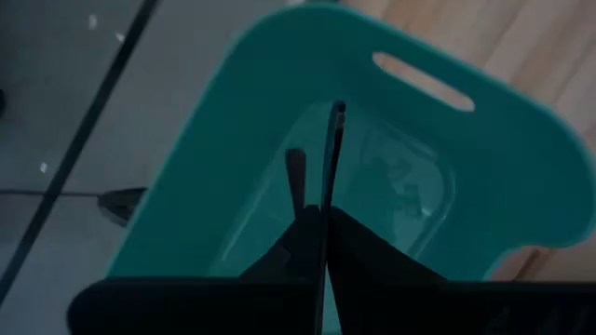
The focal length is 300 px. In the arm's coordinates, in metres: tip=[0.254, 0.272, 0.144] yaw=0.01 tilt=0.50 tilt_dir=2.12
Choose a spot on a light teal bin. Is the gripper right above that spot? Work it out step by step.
Light teal bin: at (467, 184)
Spot straight below the gripper: (361, 205)
Gap right in the picture ≈ 0.080 m
Gap up in the picture ≈ 0.016 m
Picture right, in the arm's axes = (cos(yaw), sin(yaw)) = (cos(0.01), sin(0.01)) = (1.000, 0.010)
Picture up, in the arm's axes = (-sin(yaw), cos(yaw)) = (-0.010, 1.000)
Move = gap right × picture right + gap up × picture up = 0.080 × (1.000, 0.010) + 0.016 × (-0.010, 1.000) = (0.080, 0.017) m
New position = tip + move = (0.254, 0.272) + (0.080, 0.017) = (0.334, 0.289) m
Length of the move = √(0.080² + 0.017²) = 0.082 m
Lined up (within 0.02 m)? 0.082 ≥ 0.02, so no
